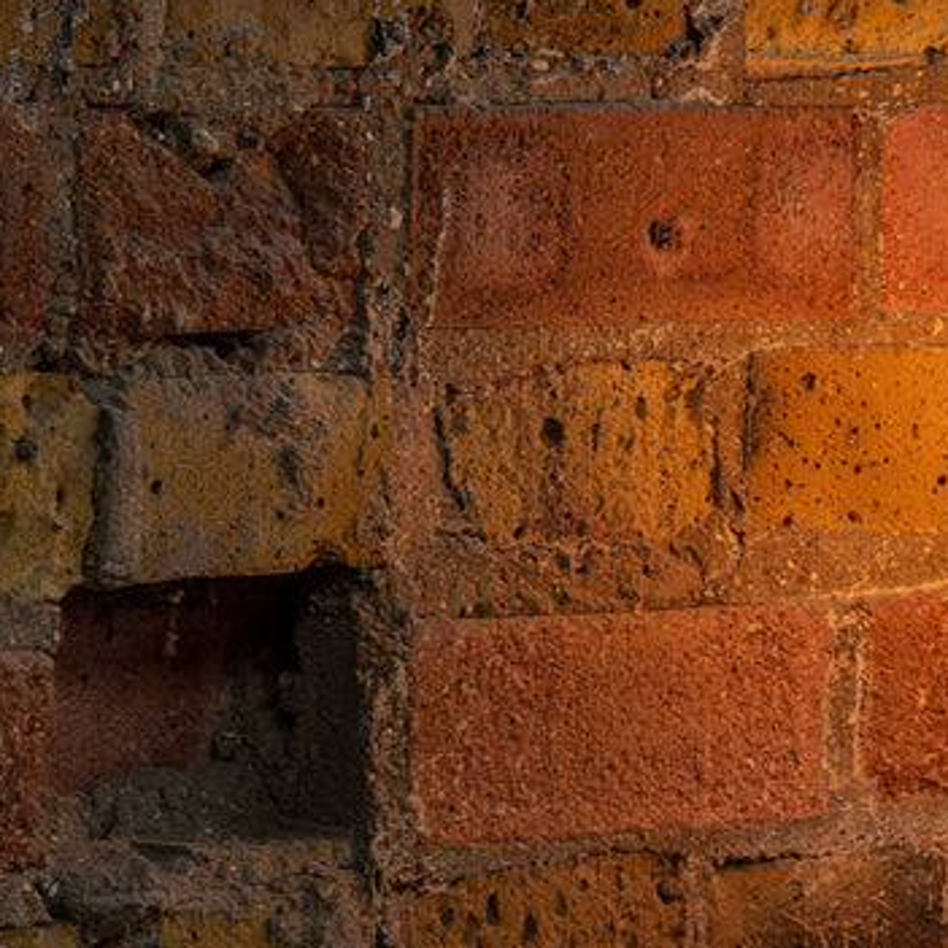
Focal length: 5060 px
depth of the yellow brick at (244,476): 1.5 metres
